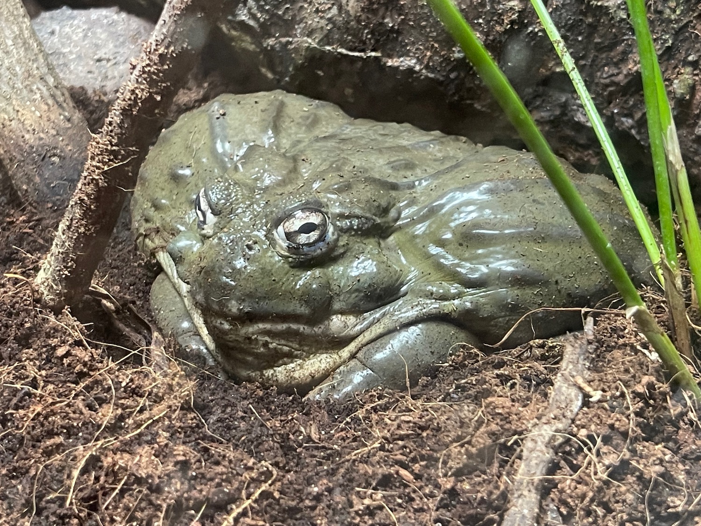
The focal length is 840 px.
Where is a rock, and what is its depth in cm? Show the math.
Location: (92, 52)
Edge pixels: (81, 10), (99, 126)
Size in pixels = √((99 - 81)² + (126 - 10)²) = 117 px
Physical size ≈ 5.0 cm
Depth = focal length × physical size / size in pixels = 840 × 5.0 / 117 = 35.9 cm
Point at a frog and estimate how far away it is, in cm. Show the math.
Location: (360, 245)
Edge pixels: (135, 227), (647, 269)
Size in pixels = √((647 - 135)² + (269 - 227)²) = 514 px
Physical size ≈ 14.7 cm
Depth = focal length × physical size / size in pixels = 840 × 14.7 / 514 = 24.0 cm
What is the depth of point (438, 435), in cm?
20.8
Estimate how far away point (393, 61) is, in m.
0.282
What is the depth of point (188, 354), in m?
0.249
